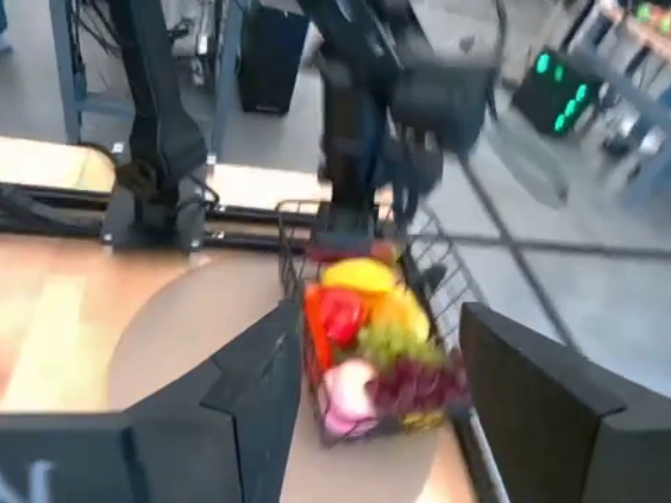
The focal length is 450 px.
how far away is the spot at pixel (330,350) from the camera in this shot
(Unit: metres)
The spot at pixel (330,350) sits about 0.52 m away.
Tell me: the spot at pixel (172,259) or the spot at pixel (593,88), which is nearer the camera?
Should be the spot at pixel (172,259).
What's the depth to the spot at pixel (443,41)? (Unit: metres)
I'd say 3.97 m.
